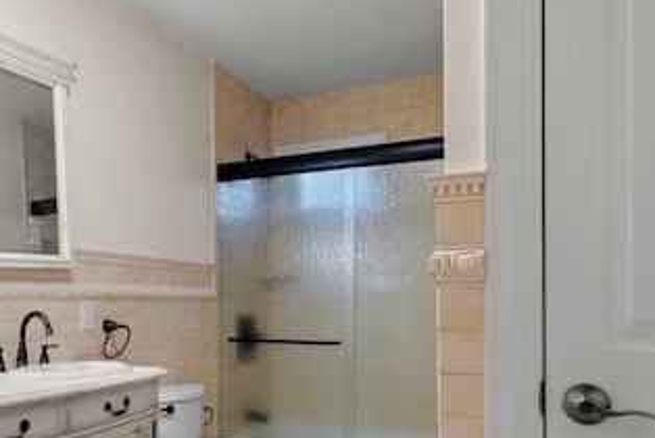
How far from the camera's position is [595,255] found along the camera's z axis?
1210mm

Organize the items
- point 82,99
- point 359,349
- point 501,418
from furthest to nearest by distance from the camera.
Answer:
point 359,349, point 82,99, point 501,418

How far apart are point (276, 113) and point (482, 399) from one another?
3.26m

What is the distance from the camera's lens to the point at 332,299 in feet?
10.6

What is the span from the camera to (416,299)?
3.08 m

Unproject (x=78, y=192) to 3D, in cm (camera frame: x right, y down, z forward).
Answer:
(-101, -11, 233)

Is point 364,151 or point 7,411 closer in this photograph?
point 7,411

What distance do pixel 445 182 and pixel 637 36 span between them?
0.40 meters

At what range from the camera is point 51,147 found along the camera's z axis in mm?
2181

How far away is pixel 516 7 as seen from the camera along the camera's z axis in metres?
1.30

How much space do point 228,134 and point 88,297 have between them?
5.26 ft

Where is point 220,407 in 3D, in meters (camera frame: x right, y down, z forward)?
(-0.61, 1.07, 3.22)

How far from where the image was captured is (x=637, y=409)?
115 cm

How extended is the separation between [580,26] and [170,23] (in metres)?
2.22

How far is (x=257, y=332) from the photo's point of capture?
3333 mm

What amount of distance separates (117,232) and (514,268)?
1823 mm

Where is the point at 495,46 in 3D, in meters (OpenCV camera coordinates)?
(0.31, -0.32, 1.30)

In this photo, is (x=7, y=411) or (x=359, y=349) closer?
(x=7, y=411)

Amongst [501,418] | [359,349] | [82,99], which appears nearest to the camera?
[501,418]

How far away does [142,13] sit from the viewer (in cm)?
286

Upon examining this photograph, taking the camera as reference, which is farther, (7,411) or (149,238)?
(149,238)

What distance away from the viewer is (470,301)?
49.3 inches

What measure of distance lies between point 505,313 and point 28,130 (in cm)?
175
